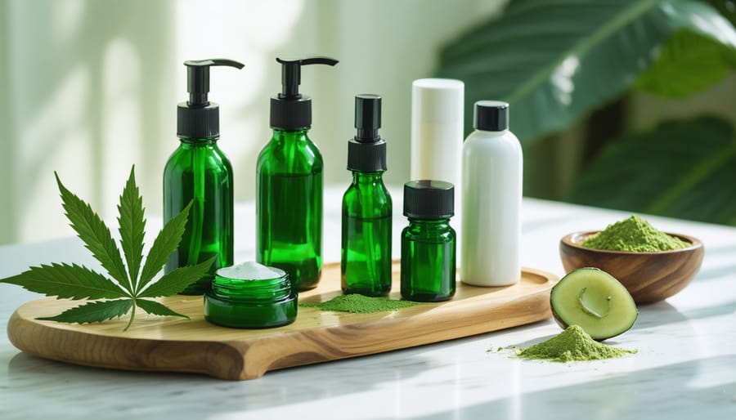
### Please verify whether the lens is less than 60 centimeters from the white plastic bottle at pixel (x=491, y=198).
No.

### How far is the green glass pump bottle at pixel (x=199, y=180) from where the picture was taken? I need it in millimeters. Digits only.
1092

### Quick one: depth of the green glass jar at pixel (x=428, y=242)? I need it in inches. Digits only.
42.5

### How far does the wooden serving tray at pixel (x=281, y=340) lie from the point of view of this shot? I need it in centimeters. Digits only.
100.8

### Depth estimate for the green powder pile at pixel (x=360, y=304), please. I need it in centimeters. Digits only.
107.9

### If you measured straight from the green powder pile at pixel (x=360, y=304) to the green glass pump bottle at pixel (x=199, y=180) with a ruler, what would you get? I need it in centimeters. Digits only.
13.9

